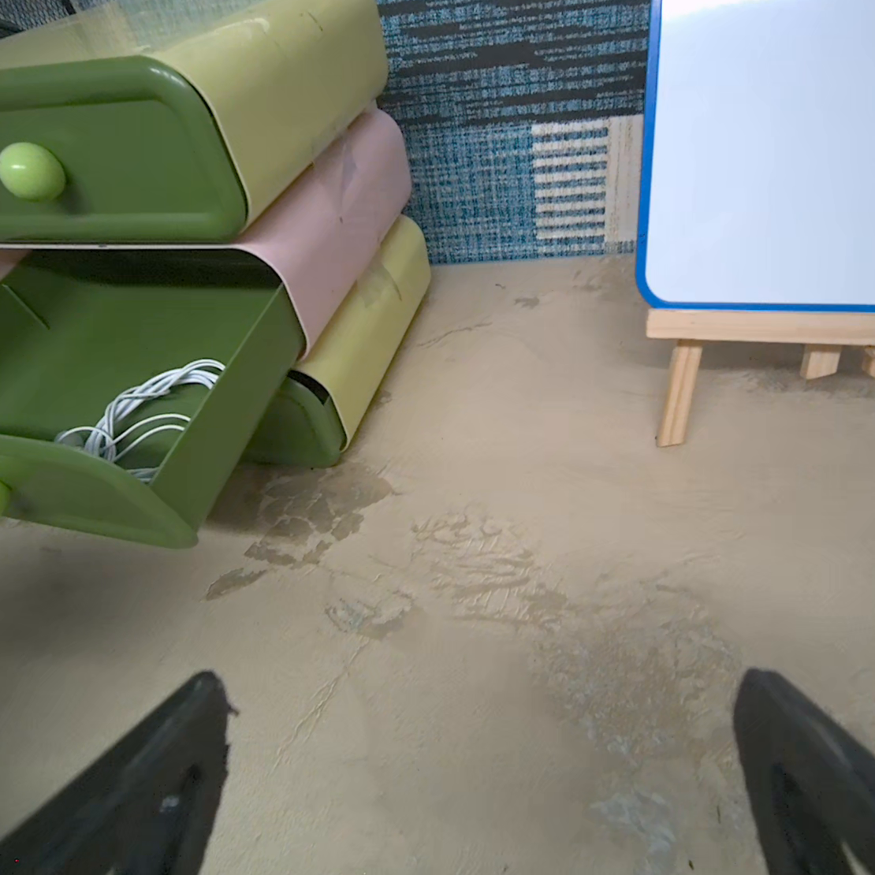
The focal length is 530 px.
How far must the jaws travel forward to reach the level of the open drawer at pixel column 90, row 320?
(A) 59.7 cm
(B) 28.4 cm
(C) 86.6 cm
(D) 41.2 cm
B
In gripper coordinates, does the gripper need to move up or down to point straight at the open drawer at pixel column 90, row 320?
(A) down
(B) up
A
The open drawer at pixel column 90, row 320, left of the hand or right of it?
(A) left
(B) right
A
